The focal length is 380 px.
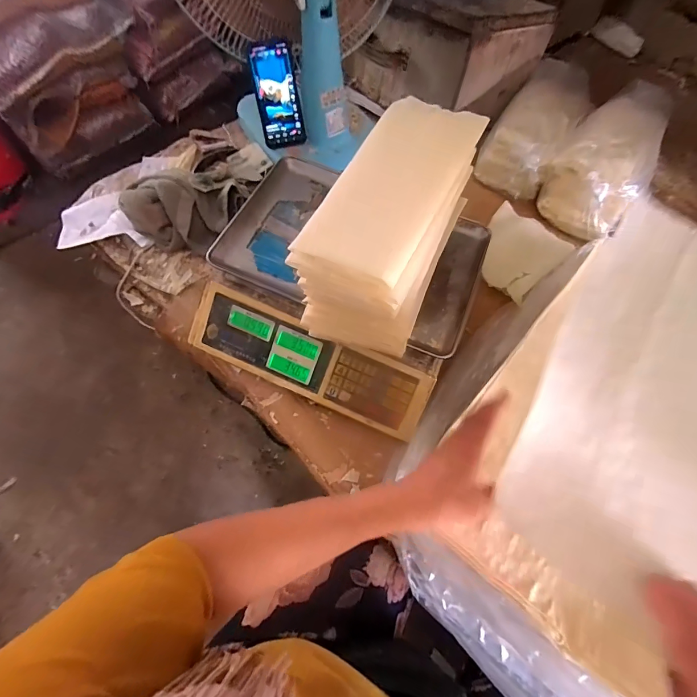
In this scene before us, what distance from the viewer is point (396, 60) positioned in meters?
0.778

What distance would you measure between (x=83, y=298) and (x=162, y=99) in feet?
2.668

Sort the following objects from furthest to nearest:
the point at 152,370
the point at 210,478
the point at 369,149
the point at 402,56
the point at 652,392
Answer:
the point at 152,370 > the point at 210,478 > the point at 402,56 > the point at 369,149 > the point at 652,392

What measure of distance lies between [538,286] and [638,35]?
3.016 ft

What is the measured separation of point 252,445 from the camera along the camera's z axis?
97.7 centimetres

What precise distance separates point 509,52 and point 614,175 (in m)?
0.333

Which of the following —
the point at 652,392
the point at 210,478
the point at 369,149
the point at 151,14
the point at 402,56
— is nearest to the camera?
the point at 652,392

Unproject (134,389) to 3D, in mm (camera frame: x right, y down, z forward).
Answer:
(-583, 111, 1042)

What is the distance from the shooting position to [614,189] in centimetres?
60.9

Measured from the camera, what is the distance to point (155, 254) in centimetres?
65.3

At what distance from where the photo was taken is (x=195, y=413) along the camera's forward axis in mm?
1020

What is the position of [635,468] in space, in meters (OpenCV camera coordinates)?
(0.232, 0.097, 0.306)

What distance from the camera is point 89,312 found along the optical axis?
1124 mm

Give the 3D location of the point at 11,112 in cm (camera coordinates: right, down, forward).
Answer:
(-97.1, -67.9, 110.4)

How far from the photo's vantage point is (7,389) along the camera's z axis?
1002mm

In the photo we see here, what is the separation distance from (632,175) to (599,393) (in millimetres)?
475

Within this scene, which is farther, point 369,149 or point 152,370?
point 152,370

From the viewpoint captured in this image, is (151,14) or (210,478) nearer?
(210,478)

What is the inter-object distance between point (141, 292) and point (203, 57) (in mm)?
1334

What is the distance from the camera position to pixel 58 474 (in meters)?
0.928

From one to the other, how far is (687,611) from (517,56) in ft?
2.994

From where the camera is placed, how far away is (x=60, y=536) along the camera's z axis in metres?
0.866

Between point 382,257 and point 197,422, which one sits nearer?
point 382,257
